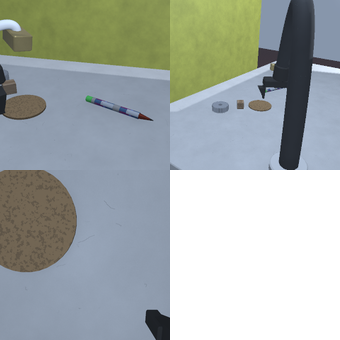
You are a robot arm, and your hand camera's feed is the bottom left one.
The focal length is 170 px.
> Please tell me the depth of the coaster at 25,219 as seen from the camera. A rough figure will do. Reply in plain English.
The coaster at 25,219 sits about 0.14 meters away.
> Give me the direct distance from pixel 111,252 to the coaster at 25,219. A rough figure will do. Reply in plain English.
~0.08 meters
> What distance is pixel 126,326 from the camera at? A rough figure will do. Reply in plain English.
Roughly 0.15 meters.
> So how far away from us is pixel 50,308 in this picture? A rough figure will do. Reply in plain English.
Estimated at 0.15 meters.
